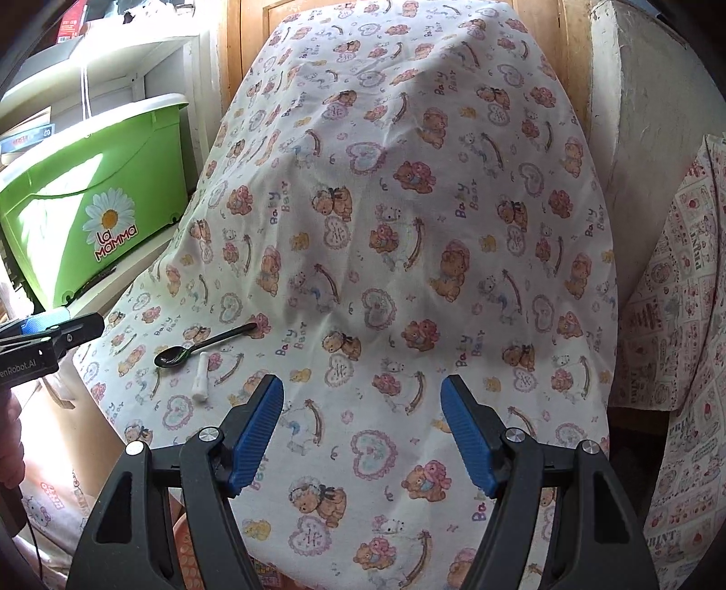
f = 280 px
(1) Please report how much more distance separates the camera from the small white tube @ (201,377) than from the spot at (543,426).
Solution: I'd say 38 millimetres.
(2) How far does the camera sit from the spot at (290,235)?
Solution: It's roughly 236 millimetres from the lens.
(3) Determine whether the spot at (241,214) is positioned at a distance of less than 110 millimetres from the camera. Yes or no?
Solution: no
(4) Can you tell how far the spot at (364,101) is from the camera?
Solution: It's 221 millimetres away.
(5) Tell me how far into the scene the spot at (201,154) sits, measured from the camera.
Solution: Estimated at 445 millimetres.
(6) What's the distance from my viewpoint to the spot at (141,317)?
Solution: Maybe 283 millimetres.
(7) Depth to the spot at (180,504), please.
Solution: The camera is 128 millimetres from the spot at (180,504).
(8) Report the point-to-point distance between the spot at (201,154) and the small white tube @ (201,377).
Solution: Best guess: 484 millimetres.
